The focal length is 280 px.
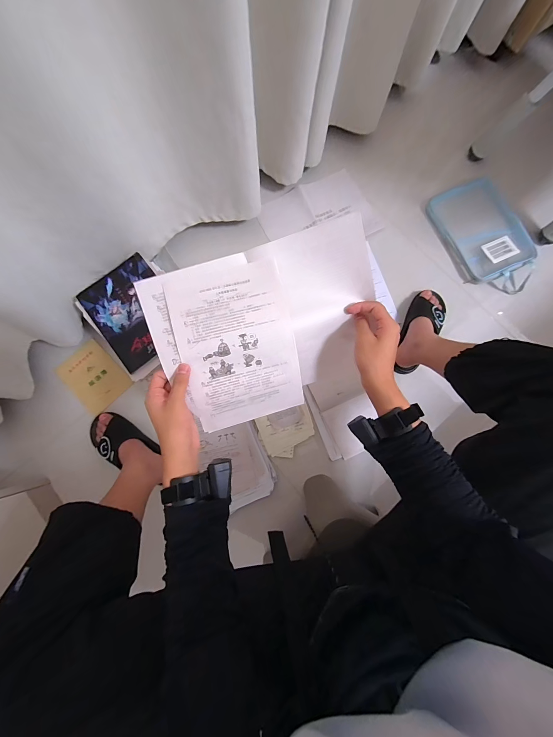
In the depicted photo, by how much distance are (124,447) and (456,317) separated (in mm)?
1061

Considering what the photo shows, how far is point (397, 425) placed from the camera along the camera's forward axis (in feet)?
1.325

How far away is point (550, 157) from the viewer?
103.7cm

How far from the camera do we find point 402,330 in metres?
0.837

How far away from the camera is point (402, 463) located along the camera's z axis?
0.418 m

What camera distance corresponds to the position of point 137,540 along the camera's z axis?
54.1cm

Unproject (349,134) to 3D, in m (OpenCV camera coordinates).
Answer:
(0.237, -0.759, 0.917)

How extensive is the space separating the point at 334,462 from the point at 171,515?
514 mm

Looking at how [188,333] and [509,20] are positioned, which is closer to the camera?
[188,333]

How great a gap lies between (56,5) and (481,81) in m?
1.388

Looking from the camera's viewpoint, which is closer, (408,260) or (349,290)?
(349,290)

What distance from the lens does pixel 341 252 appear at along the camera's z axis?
433 mm

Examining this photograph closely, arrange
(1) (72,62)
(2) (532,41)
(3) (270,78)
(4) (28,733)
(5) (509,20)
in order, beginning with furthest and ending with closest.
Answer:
(2) (532,41), (5) (509,20), (3) (270,78), (1) (72,62), (4) (28,733)

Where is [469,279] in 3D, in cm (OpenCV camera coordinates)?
(59.9, -27.5, 87.7)

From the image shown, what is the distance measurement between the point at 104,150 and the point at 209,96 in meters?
0.229

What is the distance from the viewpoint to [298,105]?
66.4 cm

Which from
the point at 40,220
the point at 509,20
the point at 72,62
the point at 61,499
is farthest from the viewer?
the point at 509,20

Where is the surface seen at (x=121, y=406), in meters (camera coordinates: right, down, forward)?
(-0.444, 0.107, 0.809)

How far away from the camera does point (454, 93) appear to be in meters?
1.069

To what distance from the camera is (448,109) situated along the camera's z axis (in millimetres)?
1103

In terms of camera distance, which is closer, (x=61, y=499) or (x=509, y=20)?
(x=61, y=499)

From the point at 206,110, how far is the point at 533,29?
1218 millimetres

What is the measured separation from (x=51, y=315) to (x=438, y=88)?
1494mm
